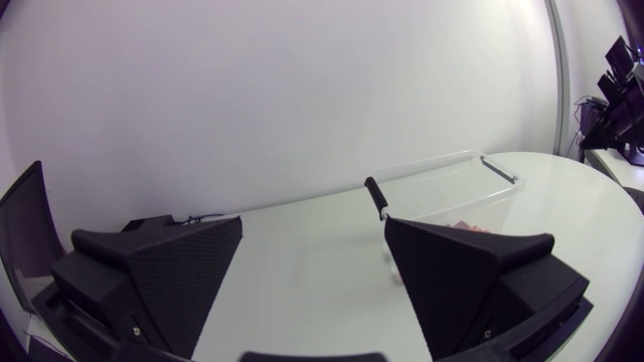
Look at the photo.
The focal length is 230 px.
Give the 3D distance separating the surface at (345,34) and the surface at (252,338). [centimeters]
78 cm
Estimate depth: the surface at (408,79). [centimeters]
66 cm
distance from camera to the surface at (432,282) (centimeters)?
6 cm
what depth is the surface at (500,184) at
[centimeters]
34 cm
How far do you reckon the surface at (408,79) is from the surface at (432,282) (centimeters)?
73 cm
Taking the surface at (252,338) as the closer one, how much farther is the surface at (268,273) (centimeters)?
16 cm
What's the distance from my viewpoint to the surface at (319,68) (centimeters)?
63 cm
